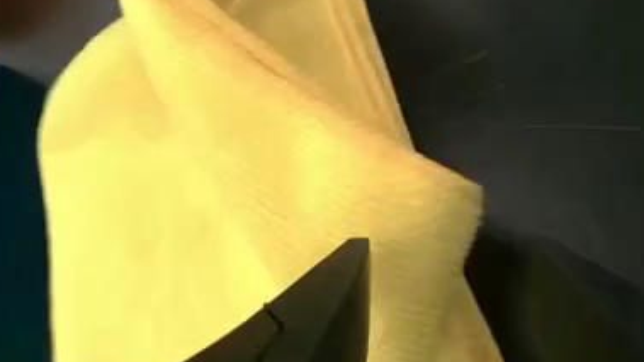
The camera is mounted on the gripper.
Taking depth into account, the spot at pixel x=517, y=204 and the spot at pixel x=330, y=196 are 5.6cm apart.
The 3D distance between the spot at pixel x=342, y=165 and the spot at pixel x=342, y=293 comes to 5.7cm.
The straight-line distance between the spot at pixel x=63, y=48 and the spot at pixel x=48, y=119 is 10.9cm.
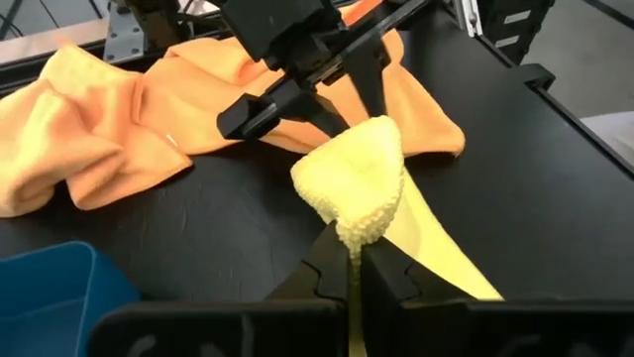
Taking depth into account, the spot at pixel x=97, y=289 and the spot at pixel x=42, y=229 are 16.0cm apart.
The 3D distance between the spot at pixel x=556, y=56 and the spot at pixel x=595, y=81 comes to 22.7cm.
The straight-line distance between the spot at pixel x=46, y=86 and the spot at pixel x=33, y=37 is 27.5cm.
